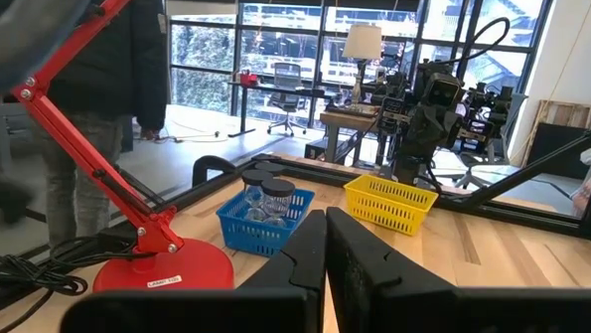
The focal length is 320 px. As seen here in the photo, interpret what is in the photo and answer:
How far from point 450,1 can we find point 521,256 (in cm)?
432.3

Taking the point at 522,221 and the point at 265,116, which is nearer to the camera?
the point at 522,221

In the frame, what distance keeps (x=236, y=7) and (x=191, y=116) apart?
1733 mm

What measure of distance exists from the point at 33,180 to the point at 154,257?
3052mm

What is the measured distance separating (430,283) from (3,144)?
396.2 cm

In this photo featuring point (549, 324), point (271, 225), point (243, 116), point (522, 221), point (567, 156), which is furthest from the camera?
point (243, 116)

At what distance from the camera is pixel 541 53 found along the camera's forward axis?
3.60 metres

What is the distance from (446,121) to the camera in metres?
0.51

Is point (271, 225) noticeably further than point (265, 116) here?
No

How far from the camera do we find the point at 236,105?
4.97 metres

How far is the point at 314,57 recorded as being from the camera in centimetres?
442.3

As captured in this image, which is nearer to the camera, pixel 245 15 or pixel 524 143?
pixel 524 143

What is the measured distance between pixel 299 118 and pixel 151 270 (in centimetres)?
447.4

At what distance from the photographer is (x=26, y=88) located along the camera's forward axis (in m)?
0.33

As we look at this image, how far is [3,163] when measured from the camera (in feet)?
9.64

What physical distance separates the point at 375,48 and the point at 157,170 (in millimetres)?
2358

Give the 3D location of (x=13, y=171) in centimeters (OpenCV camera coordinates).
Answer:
(-244.9, 4.3, 278.2)

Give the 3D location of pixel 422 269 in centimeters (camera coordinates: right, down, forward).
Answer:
(2.6, 2.1, 6.5)

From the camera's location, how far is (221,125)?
197.02 inches

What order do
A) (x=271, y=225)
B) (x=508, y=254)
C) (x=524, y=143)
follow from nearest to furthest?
(x=271, y=225) → (x=508, y=254) → (x=524, y=143)

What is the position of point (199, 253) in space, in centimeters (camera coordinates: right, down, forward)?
(-11.9, 10.8, 39.6)

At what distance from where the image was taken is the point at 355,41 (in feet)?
6.71

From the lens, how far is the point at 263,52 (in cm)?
459.1
